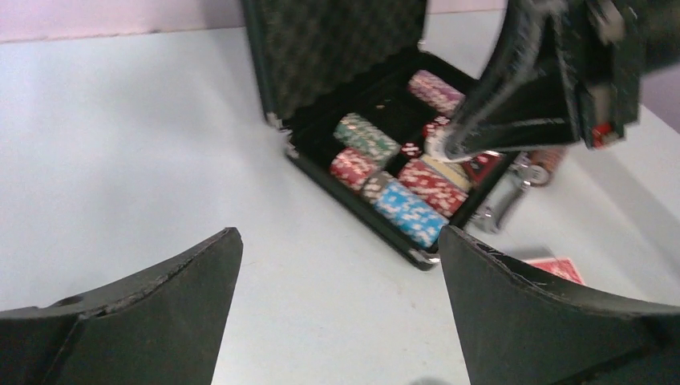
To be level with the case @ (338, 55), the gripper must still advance 0.301 metres.
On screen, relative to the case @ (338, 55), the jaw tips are lower.
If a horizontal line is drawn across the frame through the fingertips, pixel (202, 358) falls below it.
